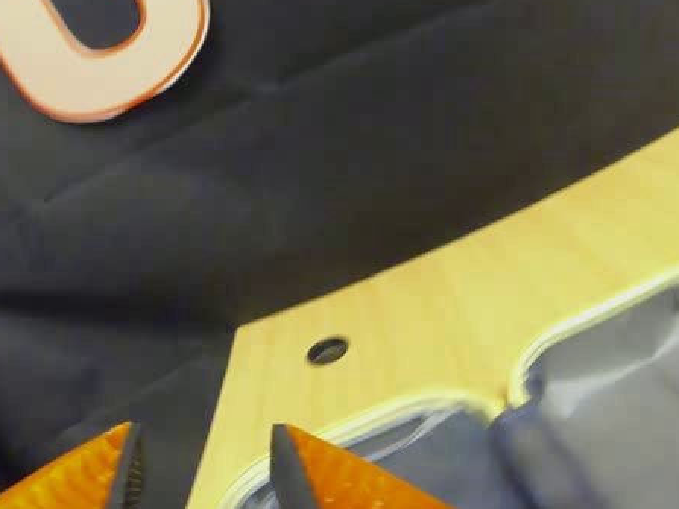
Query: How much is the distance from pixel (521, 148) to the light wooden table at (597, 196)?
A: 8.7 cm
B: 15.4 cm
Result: B
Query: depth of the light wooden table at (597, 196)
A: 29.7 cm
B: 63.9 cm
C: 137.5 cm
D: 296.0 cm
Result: B
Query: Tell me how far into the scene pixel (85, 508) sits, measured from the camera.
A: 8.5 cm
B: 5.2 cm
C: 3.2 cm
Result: A
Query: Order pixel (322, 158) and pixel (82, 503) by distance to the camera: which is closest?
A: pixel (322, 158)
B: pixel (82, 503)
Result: B
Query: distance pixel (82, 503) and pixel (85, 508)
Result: 0.2 cm.
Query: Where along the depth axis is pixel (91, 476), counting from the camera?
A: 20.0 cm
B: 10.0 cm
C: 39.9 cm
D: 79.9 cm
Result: B
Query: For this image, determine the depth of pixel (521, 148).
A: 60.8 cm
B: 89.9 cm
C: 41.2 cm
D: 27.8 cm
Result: A
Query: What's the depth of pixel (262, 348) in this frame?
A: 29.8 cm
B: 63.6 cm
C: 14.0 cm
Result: B
